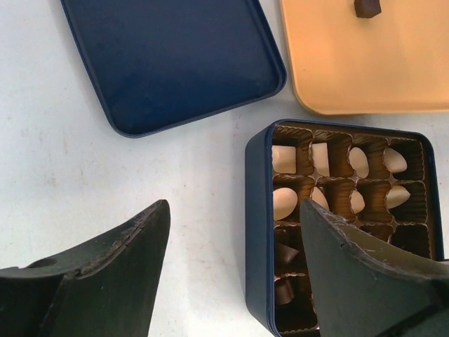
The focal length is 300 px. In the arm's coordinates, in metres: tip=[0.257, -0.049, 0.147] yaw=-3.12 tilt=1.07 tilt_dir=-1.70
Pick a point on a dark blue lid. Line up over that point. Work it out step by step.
Dark blue lid: at (182, 60)
Spot straight below the gripper: (194, 212)
Offset right in the image ≈ -0.017 m
Offset up in the image ≈ 0.148 m
Image right, in the arm's axes = (cos(yaw), sin(yaw)) = (cos(-3.12), sin(-3.12)) = (-1.000, -0.022)
Image up, in the arm's axes = (-sin(yaw), cos(yaw)) = (0.022, -1.000)
Move = offset right · image right + offset up · image up = -0.017 · (-1.000, -0.022) + 0.148 · (0.022, -1.000) = (0.020, -0.148) m
Goal = tip + move = (0.257, -0.049) + (0.020, -0.148) = (0.277, -0.197) m
Distance to move = √(0.020² + (-0.148)²) = 0.149 m
Lined up before moving (within 0.02 m)? 0.149 ≥ 0.02, so no
